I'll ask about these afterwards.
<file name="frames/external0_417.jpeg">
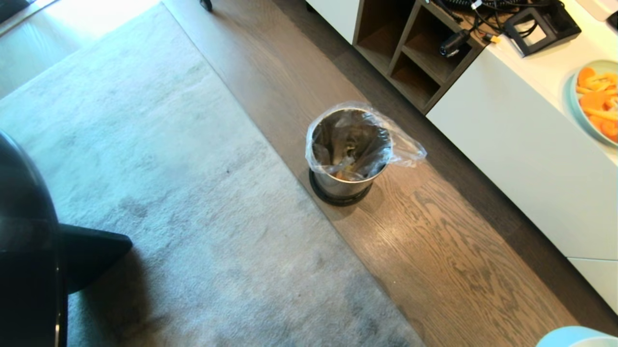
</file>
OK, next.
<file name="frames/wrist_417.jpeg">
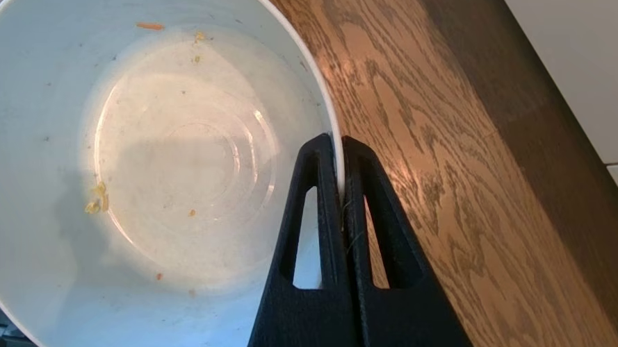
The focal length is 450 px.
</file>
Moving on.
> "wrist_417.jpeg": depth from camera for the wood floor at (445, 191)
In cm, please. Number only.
66.5
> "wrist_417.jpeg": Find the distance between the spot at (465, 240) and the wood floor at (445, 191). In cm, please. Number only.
7.7
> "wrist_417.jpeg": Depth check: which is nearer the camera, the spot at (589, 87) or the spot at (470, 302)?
spot at (589, 87)
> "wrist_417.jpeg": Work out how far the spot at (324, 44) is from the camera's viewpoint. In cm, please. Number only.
67.1
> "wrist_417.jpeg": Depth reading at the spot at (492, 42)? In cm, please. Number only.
68.1
